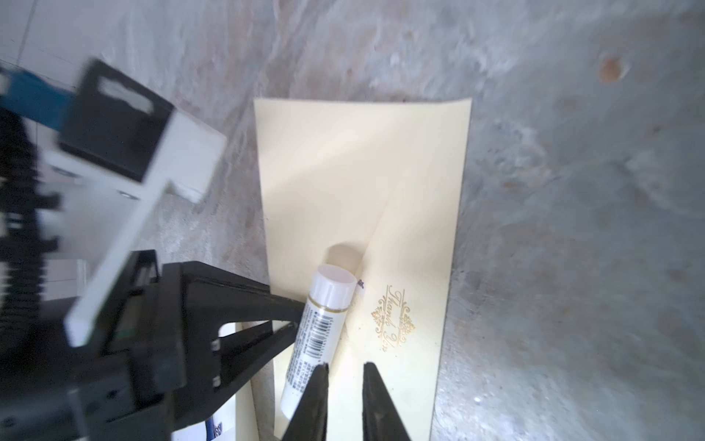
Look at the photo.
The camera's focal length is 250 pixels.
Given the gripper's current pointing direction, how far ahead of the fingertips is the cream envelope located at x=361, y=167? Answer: 0.091 m
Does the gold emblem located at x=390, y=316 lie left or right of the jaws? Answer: right
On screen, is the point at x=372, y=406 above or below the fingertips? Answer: below
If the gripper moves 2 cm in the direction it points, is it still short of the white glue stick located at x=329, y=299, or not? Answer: yep
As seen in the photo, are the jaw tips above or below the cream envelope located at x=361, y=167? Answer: below
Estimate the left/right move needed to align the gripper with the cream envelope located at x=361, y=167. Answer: right: 0.015 m
